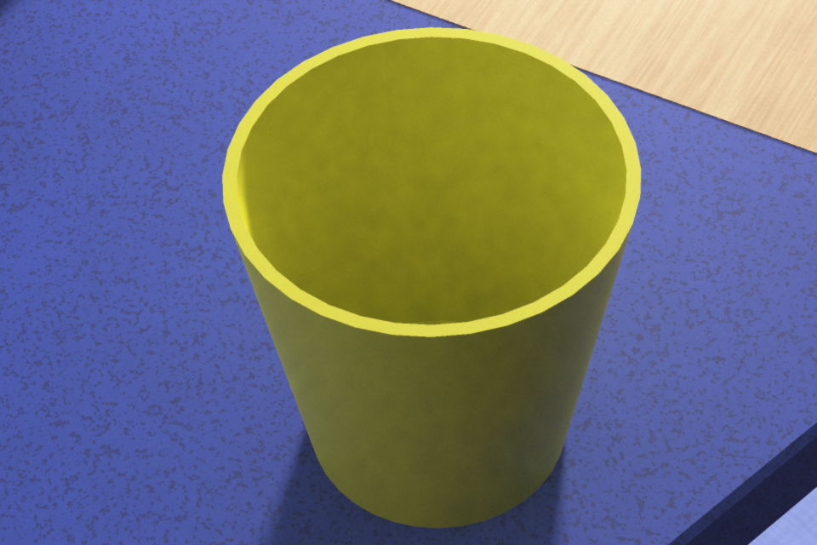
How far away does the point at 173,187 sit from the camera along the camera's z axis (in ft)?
1.892

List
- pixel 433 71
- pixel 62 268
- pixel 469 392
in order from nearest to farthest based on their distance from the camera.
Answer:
pixel 469 392
pixel 433 71
pixel 62 268

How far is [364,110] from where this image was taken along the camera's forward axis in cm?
49.4

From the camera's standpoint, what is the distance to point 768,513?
530 millimetres

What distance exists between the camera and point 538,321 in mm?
436

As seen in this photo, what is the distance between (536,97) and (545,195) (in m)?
0.026

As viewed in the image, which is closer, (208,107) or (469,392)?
(469,392)

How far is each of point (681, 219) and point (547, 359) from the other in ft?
0.404

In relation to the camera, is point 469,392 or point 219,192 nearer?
point 469,392

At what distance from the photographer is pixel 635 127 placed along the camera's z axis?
0.586 m

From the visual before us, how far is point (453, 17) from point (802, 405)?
6.30 inches

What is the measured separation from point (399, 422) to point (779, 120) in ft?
0.576

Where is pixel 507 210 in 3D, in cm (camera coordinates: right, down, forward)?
(2.3, -1.4, 51.1)

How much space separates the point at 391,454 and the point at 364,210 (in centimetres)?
6.5

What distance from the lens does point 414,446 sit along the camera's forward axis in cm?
47.1

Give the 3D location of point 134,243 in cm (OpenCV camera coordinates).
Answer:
(-7.1, -0.7, 56.4)

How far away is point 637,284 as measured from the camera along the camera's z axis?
21.69 inches

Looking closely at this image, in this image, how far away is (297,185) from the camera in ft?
1.613

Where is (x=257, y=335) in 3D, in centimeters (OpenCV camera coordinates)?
(-3.8, 1.6, 54.4)

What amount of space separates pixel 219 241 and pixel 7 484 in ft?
0.290

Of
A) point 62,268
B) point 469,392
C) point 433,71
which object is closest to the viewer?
point 469,392

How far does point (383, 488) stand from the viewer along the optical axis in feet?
1.618
